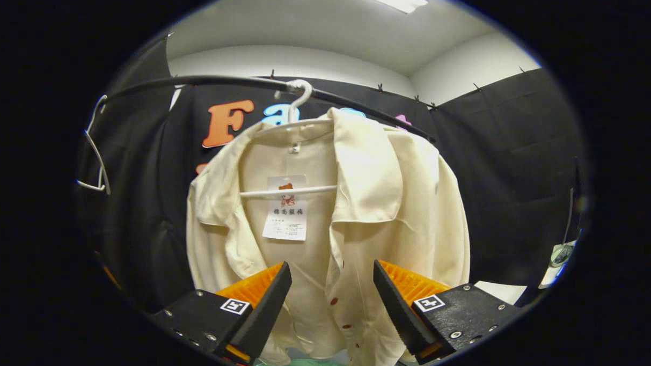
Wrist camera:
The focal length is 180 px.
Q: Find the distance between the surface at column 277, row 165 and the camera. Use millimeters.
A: 231 millimeters.
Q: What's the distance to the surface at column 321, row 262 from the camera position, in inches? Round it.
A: Approximately 8 inches.
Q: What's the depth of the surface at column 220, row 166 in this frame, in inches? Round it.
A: I'd say 8 inches.
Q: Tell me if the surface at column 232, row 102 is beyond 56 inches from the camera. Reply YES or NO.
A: NO
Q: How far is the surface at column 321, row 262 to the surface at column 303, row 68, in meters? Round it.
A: roughly 2.10 meters
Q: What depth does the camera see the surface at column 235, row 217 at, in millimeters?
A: Depth: 208 millimeters.
